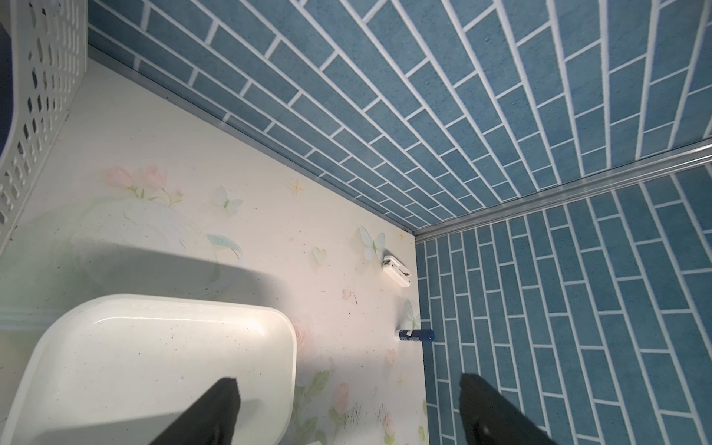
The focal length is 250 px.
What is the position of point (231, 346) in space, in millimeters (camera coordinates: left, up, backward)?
(165, -144, -356)

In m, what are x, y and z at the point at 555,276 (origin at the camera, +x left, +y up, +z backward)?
(-0.492, -0.084, -0.590)

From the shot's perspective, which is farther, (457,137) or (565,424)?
(565,424)

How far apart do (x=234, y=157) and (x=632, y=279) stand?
0.801 meters

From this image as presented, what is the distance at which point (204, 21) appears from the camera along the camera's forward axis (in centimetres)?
30.1

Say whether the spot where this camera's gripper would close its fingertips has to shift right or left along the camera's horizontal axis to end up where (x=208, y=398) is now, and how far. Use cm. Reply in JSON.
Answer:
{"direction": "left", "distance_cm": 4.5}

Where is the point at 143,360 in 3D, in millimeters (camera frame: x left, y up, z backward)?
(234, -130, -285)

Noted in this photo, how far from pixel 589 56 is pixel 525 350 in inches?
21.62

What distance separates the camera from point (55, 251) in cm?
25.6

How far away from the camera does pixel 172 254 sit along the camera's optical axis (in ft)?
1.080

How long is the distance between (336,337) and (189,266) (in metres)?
0.291

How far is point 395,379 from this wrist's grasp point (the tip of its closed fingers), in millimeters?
588

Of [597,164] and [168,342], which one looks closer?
[168,342]

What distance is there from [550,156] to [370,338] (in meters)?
0.527

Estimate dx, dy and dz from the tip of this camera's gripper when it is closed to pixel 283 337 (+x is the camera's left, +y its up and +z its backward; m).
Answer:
(0.095, -0.087, -0.275)

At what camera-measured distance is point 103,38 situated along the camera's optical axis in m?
0.318

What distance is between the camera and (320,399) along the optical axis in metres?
0.445

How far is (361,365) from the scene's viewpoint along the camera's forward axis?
533mm

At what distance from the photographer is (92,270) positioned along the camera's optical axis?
10.73 inches

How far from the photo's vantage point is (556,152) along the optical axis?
50.4cm

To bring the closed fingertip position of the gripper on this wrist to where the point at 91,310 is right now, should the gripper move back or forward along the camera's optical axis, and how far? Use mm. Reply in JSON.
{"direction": "forward", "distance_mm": 134}

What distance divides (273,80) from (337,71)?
0.095 m

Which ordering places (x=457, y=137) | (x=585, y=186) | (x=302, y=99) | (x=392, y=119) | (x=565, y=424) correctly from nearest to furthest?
(x=302, y=99)
(x=392, y=119)
(x=457, y=137)
(x=565, y=424)
(x=585, y=186)

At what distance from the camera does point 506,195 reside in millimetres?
656

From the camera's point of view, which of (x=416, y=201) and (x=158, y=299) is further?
(x=416, y=201)

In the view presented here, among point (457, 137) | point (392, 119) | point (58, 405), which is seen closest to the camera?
point (58, 405)

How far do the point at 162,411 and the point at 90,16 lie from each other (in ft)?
1.460
